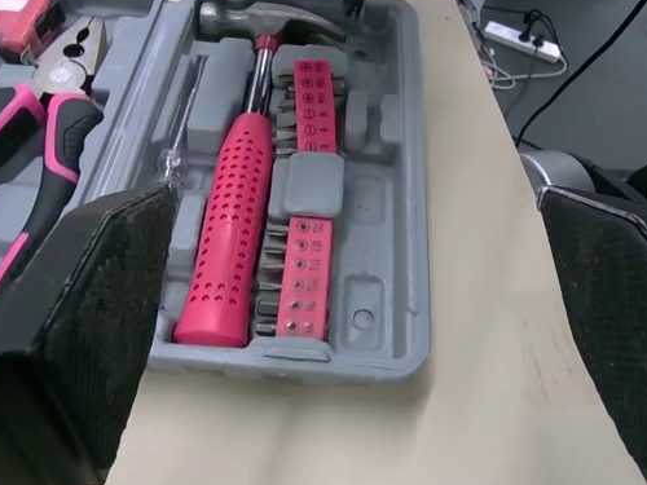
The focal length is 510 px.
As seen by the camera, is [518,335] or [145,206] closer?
[145,206]

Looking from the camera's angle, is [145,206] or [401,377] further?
[401,377]

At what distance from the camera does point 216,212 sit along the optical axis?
18.8 cm

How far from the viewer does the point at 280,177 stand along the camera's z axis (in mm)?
203

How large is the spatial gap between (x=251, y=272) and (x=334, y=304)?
3.5 centimetres

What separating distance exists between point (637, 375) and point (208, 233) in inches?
5.70

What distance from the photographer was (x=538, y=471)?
0.573 feet

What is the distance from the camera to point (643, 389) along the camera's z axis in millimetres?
68

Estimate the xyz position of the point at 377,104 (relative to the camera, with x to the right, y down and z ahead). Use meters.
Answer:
(0.026, -0.066, 0.239)

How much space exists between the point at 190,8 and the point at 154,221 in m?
0.188

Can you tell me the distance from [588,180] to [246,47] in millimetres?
261

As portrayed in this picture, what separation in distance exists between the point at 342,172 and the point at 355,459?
0.351 feet

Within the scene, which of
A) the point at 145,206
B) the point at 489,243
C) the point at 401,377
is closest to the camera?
the point at 145,206

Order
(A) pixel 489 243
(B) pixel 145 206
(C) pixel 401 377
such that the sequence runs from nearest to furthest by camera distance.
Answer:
(B) pixel 145 206
(C) pixel 401 377
(A) pixel 489 243

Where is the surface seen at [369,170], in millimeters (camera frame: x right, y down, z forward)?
(21, -33, 229)

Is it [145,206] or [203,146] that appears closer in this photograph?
[145,206]

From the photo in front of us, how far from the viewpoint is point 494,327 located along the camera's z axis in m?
0.202

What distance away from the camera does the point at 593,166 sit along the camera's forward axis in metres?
0.369

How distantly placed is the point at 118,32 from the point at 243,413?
17.7 centimetres

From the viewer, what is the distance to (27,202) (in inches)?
7.53

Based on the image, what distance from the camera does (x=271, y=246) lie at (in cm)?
18.7

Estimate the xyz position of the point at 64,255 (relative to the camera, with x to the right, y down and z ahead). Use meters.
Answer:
(-0.033, 0.002, 0.065)

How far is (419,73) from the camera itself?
241 mm
